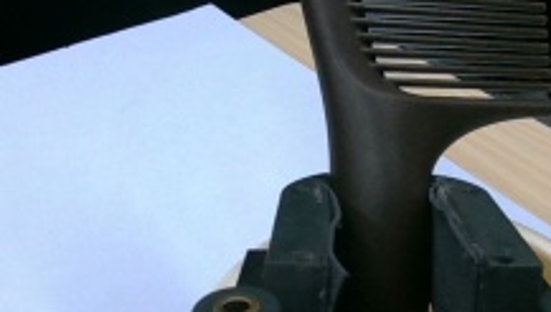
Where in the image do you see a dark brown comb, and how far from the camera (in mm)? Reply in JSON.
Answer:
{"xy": [394, 128], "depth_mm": 84}

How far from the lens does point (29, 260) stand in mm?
262

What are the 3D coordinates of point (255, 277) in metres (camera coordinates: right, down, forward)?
(-0.003, 0.018, 0.082)

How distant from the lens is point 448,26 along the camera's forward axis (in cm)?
8.7

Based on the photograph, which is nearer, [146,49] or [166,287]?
[166,287]

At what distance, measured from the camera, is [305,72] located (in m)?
0.381

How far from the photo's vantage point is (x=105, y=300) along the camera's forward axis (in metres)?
0.240

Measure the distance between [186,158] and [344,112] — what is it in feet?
0.770

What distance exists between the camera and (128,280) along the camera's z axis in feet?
0.811

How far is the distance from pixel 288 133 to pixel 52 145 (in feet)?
0.444

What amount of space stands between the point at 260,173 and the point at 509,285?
23.3cm

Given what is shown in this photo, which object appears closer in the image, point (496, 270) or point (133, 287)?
point (496, 270)

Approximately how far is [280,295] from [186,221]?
207 millimetres

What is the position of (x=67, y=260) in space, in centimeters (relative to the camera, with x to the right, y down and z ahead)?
(-9.4, 4.8, 26.0)

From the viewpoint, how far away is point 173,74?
388 millimetres

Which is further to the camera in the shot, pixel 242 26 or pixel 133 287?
pixel 242 26

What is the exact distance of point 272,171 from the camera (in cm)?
30.0

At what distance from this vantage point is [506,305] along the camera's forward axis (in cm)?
7.0
